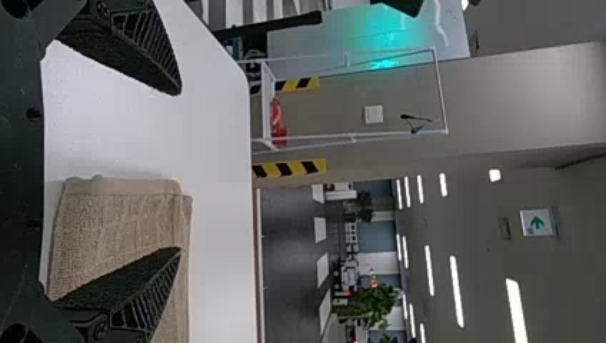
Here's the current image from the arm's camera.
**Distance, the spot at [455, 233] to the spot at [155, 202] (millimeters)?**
about 6230 mm

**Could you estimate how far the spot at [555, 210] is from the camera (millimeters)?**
about 2685 mm

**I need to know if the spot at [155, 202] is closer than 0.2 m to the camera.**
no

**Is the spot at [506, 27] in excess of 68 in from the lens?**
yes

